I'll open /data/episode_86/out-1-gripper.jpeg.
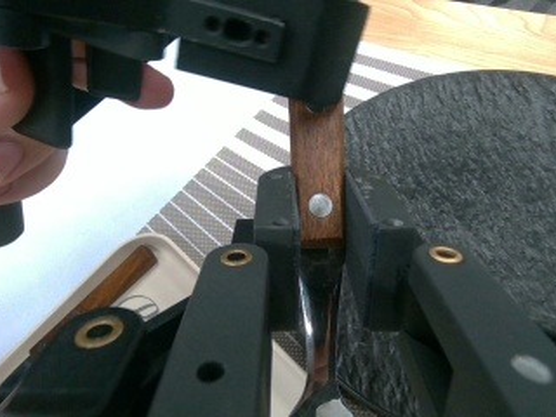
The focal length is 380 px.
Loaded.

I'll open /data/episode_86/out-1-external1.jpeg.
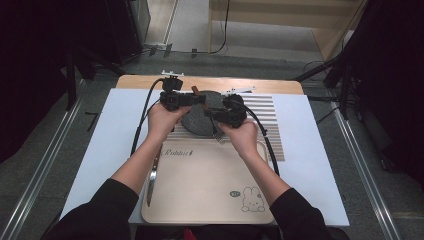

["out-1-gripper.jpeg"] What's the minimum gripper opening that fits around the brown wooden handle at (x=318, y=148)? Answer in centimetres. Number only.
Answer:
1.1
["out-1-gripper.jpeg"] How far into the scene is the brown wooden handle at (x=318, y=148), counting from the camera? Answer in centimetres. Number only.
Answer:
8.6
